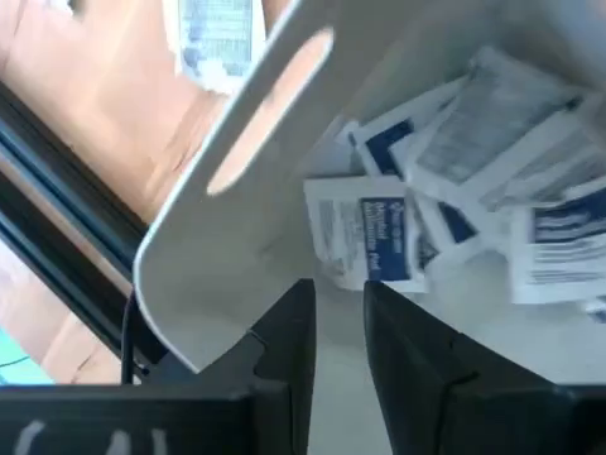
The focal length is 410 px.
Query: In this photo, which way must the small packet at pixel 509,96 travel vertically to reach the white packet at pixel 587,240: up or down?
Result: Down
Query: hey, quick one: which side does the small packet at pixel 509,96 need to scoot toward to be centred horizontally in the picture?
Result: Left
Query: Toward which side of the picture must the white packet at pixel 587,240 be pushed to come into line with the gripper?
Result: Left
